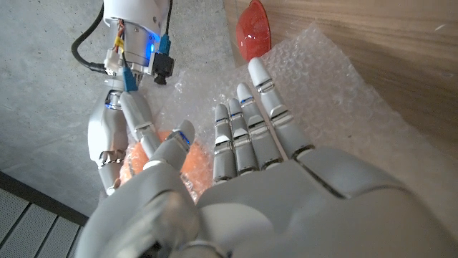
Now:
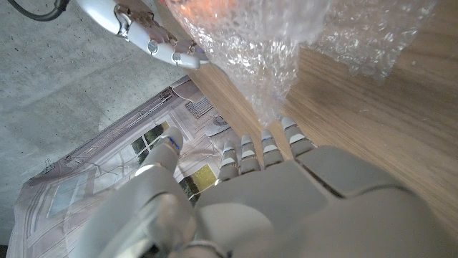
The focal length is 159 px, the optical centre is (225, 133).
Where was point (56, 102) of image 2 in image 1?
hidden
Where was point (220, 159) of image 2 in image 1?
hidden
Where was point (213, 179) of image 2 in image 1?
hidden
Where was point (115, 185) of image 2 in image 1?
hidden
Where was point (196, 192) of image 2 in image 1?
hidden
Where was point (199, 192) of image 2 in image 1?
hidden
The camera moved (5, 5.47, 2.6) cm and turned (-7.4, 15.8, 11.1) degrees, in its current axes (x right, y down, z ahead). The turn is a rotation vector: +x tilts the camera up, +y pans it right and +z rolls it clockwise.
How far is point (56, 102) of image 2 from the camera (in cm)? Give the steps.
Same point in image 1: hidden, so can't triangulate
Depth ≈ 76.7 cm
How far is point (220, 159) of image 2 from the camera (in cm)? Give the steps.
Same point in image 1: hidden, so can't triangulate
Depth ≈ 59.4 cm
